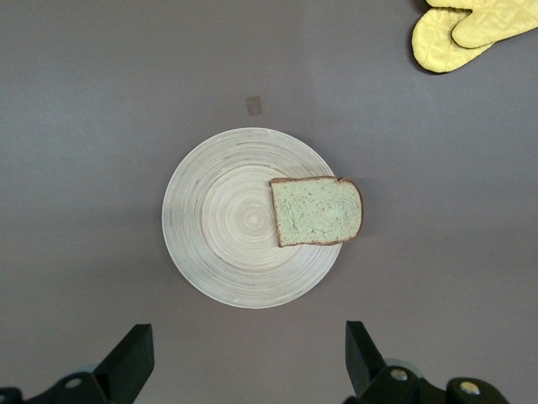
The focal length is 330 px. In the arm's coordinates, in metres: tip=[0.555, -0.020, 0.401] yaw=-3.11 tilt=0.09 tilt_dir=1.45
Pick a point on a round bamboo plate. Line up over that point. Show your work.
Round bamboo plate: at (227, 219)
Where the gripper would land: (268, 201)
Gap right in the picture ≈ -0.072 m
Gap up in the picture ≈ -0.030 m
Picture right, in the arm's axes = (cos(yaw), sin(yaw)) = (cos(-3.11), sin(-3.11)) = (-1.000, -0.032)
Picture up, in the arm's axes = (-sin(yaw), cos(yaw)) = (0.032, -1.000)
Move = gap right * picture right + gap up * picture up = -0.072 * (-1.000, -0.032) + (-0.030) * (0.032, -1.000) = (0.071, 0.032) m
Goal = tip + move = (0.555, -0.020) + (0.071, 0.032) = (0.626, 0.012) m
Length of the move = sqrt(0.071^2 + 0.032^2) = 0.078 m
Lined up already (within 0.02 m)? 0.078 >= 0.02, so no
